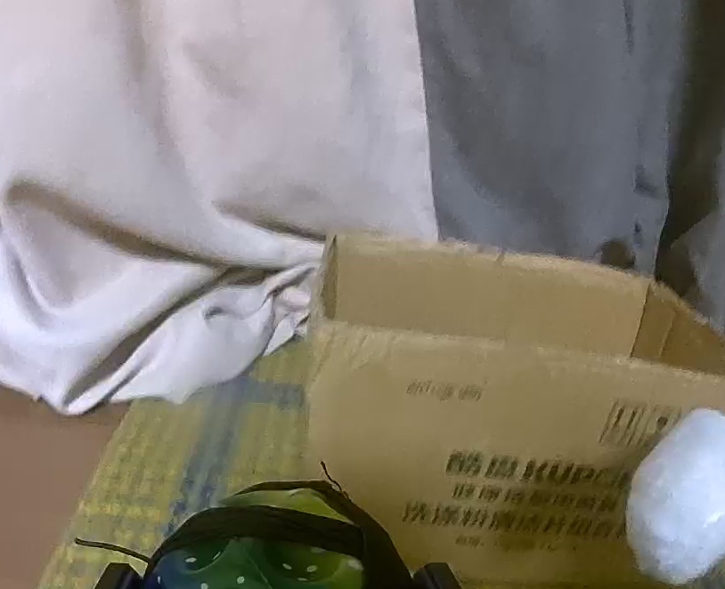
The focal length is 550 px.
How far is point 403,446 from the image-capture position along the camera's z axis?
238 millimetres

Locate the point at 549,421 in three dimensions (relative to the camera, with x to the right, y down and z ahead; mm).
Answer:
(84, 52, 230)

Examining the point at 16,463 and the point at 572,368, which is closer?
the point at 572,368

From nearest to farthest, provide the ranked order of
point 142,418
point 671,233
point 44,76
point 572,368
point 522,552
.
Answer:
point 572,368
point 522,552
point 44,76
point 142,418
point 671,233

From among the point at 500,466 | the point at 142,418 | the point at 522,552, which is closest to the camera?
the point at 500,466

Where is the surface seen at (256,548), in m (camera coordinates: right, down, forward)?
(-0.018, 0.043, 0.086)

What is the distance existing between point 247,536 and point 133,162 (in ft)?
1.084

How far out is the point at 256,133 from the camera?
16.48 inches

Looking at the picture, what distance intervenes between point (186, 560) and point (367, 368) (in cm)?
14.4

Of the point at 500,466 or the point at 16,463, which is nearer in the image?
the point at 500,466

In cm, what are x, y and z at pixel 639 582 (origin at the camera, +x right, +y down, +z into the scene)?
(18.4, 16.5, 28.1)

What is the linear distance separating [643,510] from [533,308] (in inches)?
10.51

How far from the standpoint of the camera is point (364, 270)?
36.0cm

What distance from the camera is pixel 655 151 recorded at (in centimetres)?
45.5

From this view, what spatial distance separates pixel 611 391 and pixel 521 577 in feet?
0.421

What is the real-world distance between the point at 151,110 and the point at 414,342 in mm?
278

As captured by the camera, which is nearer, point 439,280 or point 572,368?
point 572,368

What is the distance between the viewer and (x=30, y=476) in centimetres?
32.4

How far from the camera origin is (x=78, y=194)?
342 millimetres

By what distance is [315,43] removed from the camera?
1.252ft

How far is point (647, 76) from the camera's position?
0.432m

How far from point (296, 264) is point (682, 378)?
35.8 cm

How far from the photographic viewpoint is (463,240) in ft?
1.740
